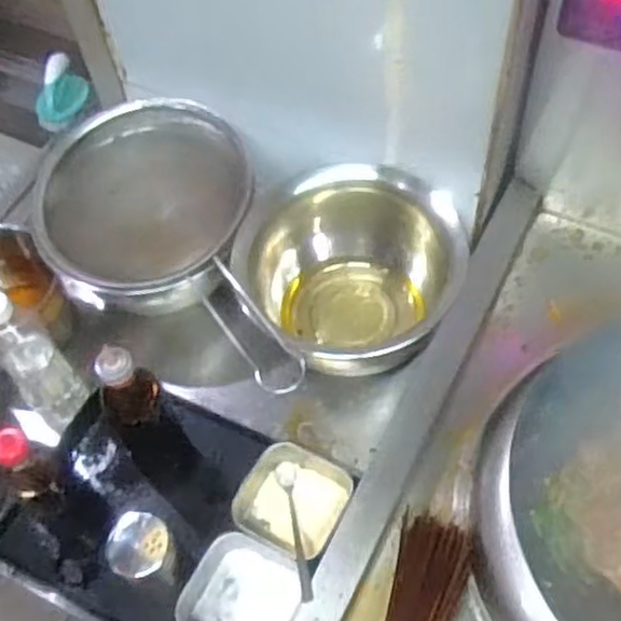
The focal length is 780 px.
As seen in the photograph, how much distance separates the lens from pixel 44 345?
86.0cm

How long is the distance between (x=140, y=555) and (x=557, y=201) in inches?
25.90

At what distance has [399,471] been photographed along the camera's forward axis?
813mm

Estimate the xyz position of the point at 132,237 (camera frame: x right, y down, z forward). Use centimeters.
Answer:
(-21.4, -8.7, 93.9)

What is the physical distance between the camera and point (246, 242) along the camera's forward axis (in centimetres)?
87.9

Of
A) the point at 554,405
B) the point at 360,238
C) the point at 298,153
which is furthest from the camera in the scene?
the point at 298,153

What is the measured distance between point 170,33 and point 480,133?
41.0 centimetres

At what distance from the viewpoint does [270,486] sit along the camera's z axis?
855 millimetres

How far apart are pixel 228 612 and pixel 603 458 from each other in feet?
1.324

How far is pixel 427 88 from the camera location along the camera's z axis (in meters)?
0.818

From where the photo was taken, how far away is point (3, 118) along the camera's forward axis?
133.7 cm

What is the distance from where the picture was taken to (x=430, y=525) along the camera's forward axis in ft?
2.580

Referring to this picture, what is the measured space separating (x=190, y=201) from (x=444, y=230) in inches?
11.72

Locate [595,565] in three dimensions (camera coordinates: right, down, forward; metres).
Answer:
(0.265, 0.237, 0.724)

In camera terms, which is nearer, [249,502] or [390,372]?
[249,502]

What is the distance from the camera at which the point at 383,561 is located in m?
0.788

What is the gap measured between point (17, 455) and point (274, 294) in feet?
1.248

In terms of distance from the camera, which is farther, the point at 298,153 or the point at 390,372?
the point at 298,153

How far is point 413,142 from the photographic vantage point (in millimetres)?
894

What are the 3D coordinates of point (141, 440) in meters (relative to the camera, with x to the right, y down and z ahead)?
(-0.188, 0.145, 0.867)

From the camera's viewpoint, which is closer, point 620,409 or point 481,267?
point 620,409

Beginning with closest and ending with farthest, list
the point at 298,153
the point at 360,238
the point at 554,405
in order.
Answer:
the point at 554,405 → the point at 360,238 → the point at 298,153

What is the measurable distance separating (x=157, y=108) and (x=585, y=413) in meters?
0.614
